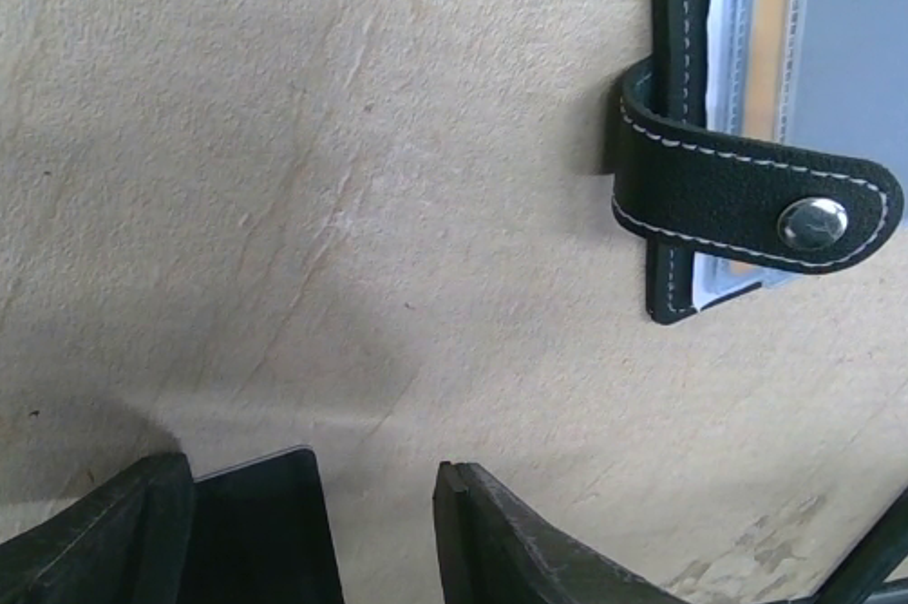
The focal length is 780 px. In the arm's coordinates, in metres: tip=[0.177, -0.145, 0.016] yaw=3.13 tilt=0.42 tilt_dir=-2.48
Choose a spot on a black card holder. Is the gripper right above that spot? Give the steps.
Black card holder: at (778, 207)
Where the gripper would land: (294, 437)
Offset right in the image ~ 0.071 m
Offset up in the image ~ 0.054 m
Image right, in the arm's axes = (cos(yaw), sin(yaw)) = (cos(3.13), sin(3.13)) = (-1.000, 0.012)
Image up, in the arm's axes = (-sin(yaw), cos(yaw)) = (-0.012, -1.000)
Move = offset right * image right + offset up * image up = 0.071 * (-1.000, 0.012) + 0.054 * (-0.012, -1.000) = (-0.072, -0.053) m
New position = tip + move = (0.177, -0.145) + (-0.072, -0.053) = (0.105, -0.198) m
Length of the move = sqrt((-0.072)**2 + (-0.053)**2) = 0.089 m
Lined up (within 0.02 m)? 0.089 >= 0.02, so no
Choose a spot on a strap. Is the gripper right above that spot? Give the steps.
Strap: at (709, 185)
Where the gripper would land: (294, 437)
Offset right in the image ~ 0.062 m
Offset up in the image ~ 0.056 m
Image right, in the arm's axes = (cos(yaw), sin(yaw)) = (cos(3.13), sin(3.13)) = (-1.000, 0.012)
Image up, in the arm's axes = (-sin(yaw), cos(yaw)) = (-0.012, -1.000)
Move = offset right * image right + offset up * image up = 0.062 * (-1.000, 0.012) + 0.056 * (-0.012, -1.000) = (-0.063, -0.055) m
New position = tip + move = (0.177, -0.145) + (-0.063, -0.055) = (0.114, -0.200) m
Length of the move = sqrt((-0.063)**2 + (-0.055)**2) = 0.084 m
Lined up (within 0.02 m)? 0.084 >= 0.02, so no
